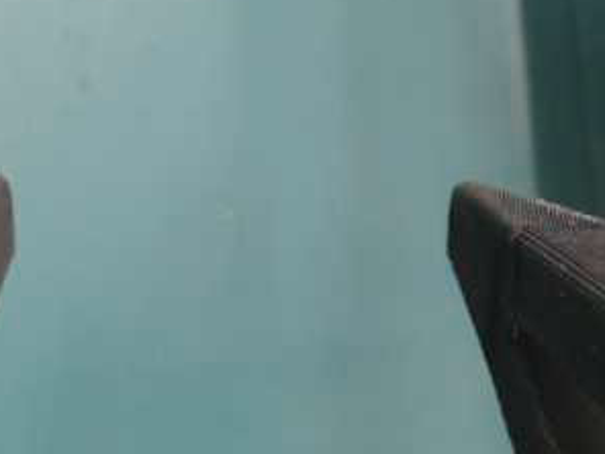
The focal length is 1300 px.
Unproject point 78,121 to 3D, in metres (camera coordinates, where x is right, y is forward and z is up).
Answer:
(-0.049, 0.280, 0.023)

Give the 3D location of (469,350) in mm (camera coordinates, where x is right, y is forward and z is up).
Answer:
(34, 269, -25)

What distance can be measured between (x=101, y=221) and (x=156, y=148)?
2.1cm

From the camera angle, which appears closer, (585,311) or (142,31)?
(585,311)

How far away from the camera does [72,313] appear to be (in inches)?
10.30

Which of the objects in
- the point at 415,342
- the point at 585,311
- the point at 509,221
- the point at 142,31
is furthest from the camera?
the point at 142,31

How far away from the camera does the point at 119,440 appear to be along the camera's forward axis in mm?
252

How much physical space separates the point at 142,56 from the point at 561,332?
0.18 m

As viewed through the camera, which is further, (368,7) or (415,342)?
(368,7)

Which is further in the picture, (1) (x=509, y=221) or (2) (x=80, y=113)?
(2) (x=80, y=113)

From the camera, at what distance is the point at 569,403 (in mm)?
142

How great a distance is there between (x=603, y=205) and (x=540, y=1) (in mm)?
54

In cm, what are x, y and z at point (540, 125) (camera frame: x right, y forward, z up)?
(5.3, 29.4, 2.3)

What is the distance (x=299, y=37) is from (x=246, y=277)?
0.06m

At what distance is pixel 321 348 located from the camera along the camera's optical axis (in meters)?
0.27

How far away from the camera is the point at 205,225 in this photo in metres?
0.27

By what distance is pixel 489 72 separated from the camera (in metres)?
0.30

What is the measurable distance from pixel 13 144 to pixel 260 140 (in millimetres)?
54

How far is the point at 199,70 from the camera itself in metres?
0.29

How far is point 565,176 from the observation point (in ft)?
0.95

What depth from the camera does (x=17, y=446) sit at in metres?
0.25

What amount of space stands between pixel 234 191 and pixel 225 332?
1.26 inches

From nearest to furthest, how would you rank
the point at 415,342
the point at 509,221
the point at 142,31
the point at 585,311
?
the point at 585,311
the point at 509,221
the point at 415,342
the point at 142,31
